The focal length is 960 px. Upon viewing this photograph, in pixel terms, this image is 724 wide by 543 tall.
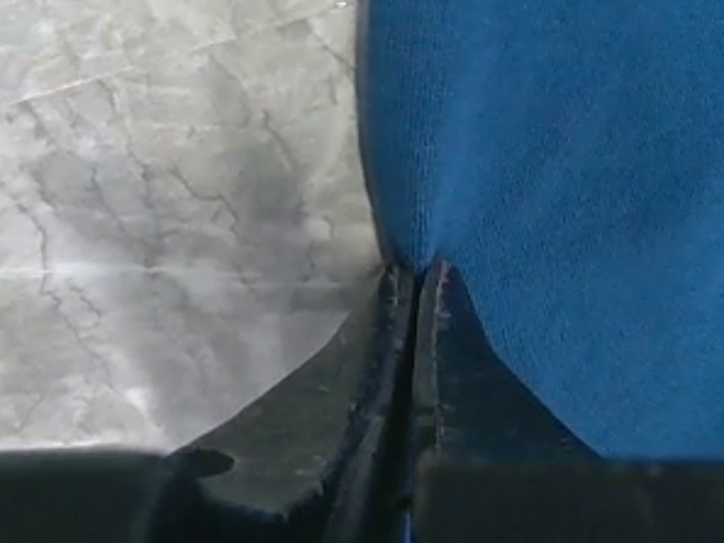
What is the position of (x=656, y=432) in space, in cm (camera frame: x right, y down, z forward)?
(5.4, 2.9, 17.6)

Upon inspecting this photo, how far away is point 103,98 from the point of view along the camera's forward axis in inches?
4.96

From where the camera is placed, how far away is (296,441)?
83 mm

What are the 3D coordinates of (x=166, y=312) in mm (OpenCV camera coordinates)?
(-28, 6, 145)

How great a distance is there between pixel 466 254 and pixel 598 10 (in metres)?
0.04

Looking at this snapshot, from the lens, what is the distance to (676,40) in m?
0.14

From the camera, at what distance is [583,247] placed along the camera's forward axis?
15.1 centimetres

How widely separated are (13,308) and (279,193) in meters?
0.04

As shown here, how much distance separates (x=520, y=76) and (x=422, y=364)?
52 millimetres

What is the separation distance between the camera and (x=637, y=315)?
6.32 inches

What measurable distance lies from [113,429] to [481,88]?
7.6 cm

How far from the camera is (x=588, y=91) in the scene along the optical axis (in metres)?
0.14

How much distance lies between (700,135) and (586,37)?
0.03 meters

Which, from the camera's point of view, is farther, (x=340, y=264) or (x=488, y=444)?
(x=340, y=264)

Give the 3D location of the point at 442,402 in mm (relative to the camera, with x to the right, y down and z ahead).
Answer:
(8, 12, 91)

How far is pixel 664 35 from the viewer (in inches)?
5.38

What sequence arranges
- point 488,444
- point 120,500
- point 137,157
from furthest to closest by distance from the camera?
point 137,157
point 488,444
point 120,500

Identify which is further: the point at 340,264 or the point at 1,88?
the point at 340,264

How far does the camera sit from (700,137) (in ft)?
0.47

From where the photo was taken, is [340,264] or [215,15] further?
[340,264]

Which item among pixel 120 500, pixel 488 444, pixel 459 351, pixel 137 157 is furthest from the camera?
pixel 137 157

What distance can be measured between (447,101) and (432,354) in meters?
0.04

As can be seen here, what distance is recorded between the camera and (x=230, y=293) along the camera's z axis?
146mm
